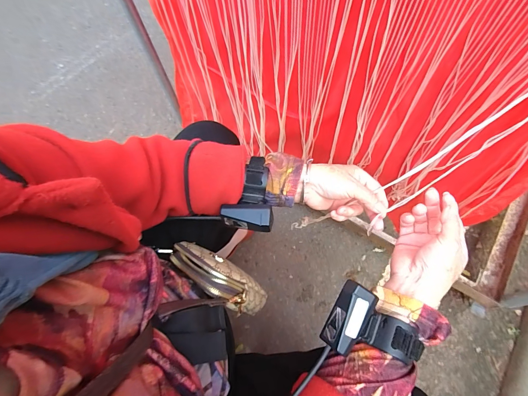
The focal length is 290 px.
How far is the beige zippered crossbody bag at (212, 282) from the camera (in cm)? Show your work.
Edges: (173, 246), (263, 307)
Physical size ≈ 16.7 cm
Apparent size = √((263 - 173)² + (307 - 246)²) = 109 px
Distance = focal length × physical size / apparent size = 290 × 16.7 / 109 = 44.4 cm
